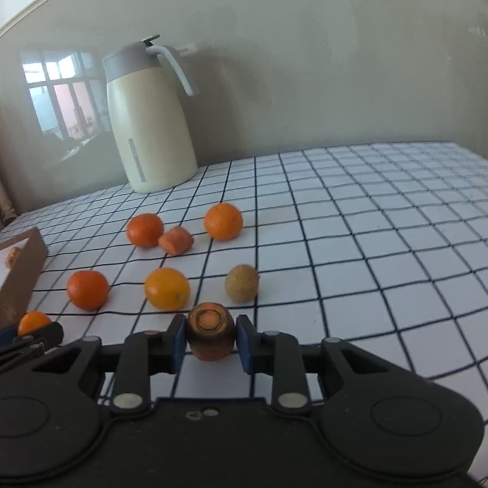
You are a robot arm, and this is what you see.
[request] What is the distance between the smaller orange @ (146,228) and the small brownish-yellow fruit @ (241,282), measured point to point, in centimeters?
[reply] That's roughly 14.4cm.
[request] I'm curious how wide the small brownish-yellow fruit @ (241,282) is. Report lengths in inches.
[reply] It's about 0.9in across.
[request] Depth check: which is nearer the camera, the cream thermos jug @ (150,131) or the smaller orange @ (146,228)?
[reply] Closer: the smaller orange
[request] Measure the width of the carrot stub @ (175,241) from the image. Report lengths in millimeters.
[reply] Somewhere near 29mm.
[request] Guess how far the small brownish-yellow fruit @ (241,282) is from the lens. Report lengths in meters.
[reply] The depth is 0.192m.
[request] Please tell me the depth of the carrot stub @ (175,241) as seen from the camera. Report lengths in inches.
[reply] 10.6in.
